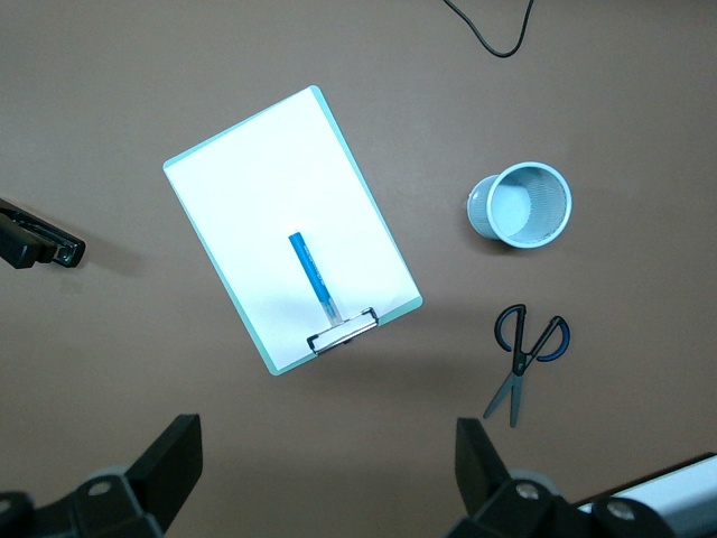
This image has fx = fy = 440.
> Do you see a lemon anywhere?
no
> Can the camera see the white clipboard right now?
yes
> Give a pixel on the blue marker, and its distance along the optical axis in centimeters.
(313, 272), 54.3 cm
